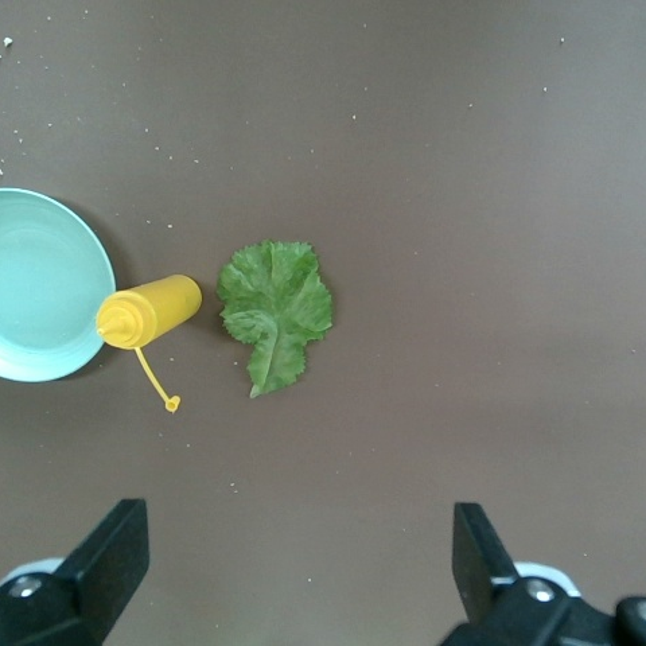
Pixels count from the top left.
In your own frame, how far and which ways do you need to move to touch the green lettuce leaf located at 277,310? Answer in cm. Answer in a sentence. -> You'd move 5.0 centimetres left, 3.1 centimetres up and 38.4 centimetres forward.
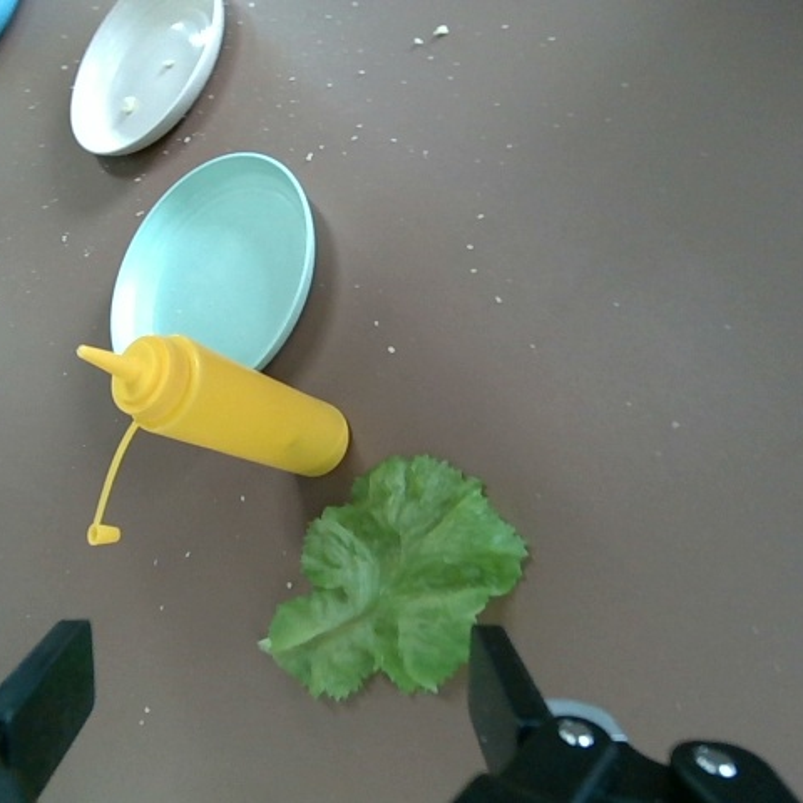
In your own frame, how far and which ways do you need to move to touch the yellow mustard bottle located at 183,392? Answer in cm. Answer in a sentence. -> You'd move 5.4 centimetres left, 5.0 centimetres up and 13.5 centimetres forward.
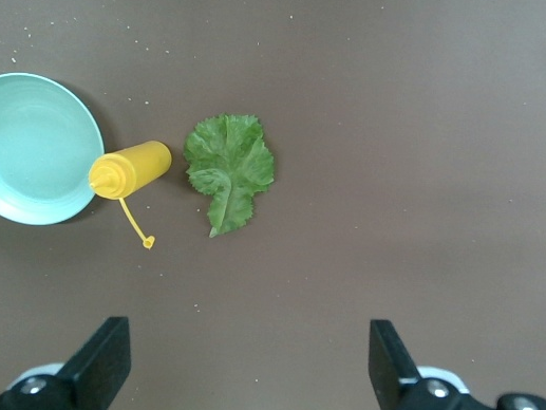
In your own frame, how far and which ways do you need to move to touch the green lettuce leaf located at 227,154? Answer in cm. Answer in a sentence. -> You'd move 5.5 centimetres left, 5.0 centimetres up and 38.2 centimetres forward.
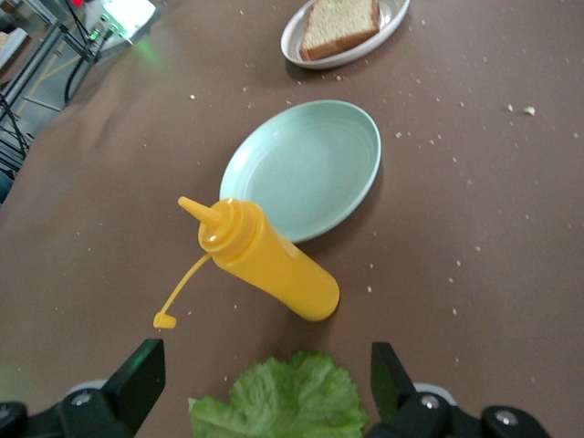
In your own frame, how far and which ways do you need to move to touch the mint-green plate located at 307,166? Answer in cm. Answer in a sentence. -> You'd move 2.8 centimetres right, 9.4 centimetres up and 26.8 centimetres forward.
